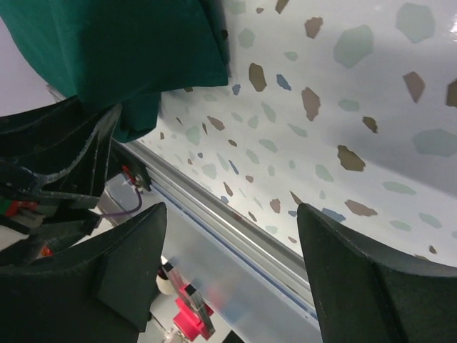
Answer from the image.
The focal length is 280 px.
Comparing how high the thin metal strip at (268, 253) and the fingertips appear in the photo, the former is lower.
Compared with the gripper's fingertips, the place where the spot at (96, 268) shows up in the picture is lower.
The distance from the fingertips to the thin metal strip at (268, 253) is 20 centimetres.
